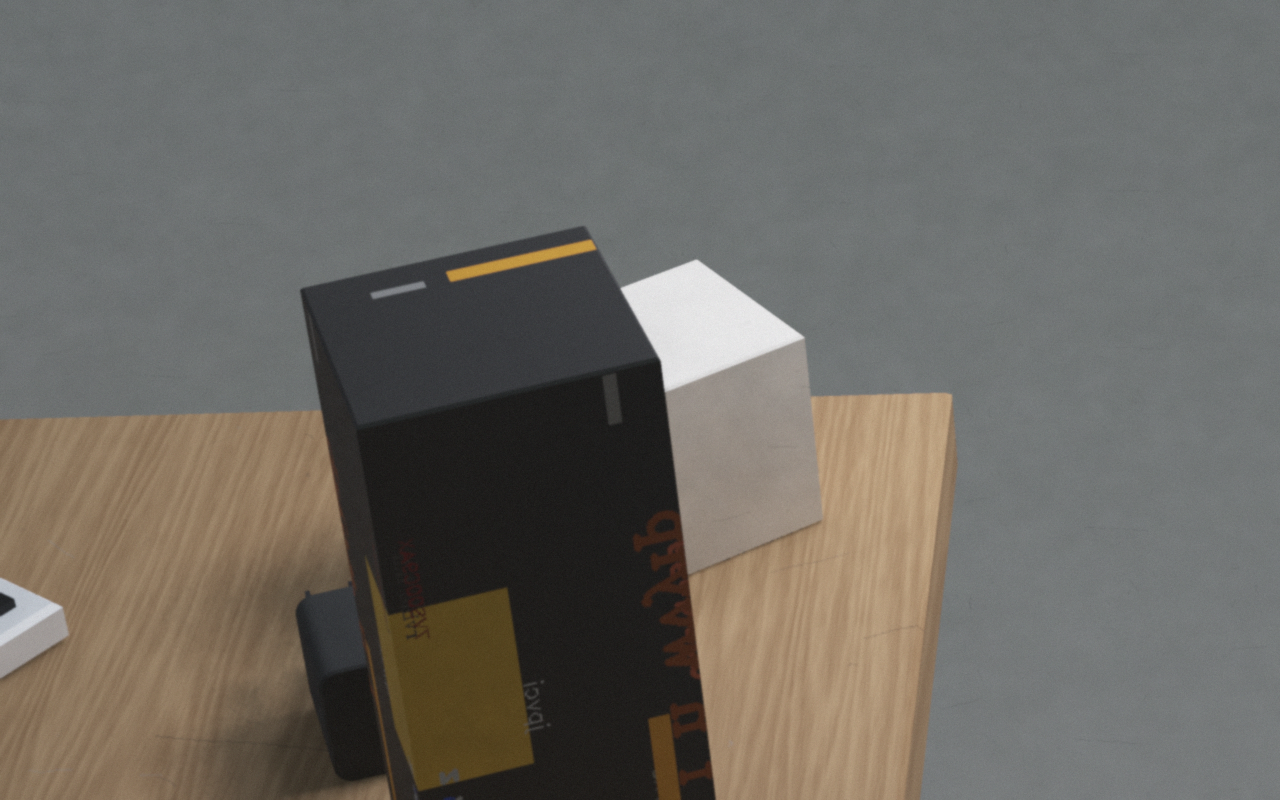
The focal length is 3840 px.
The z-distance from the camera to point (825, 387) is 3.00 m.
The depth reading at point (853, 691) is 1.08 m.
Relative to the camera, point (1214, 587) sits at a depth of 2.70 m.
